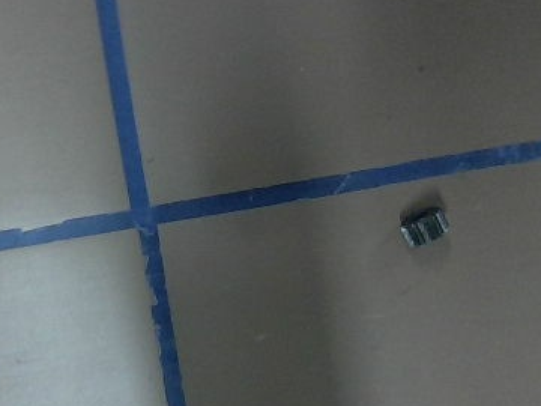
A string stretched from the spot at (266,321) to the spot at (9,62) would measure 0.186 metres.
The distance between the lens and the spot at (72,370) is 0.359 metres.
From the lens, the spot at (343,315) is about 0.377 metres away.
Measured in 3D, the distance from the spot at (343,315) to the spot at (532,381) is 0.115 metres.
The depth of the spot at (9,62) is 0.337 metres.
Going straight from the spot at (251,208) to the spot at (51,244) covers 0.105 metres.
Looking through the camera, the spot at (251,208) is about 0.363 metres away.
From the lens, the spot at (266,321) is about 0.372 metres away.
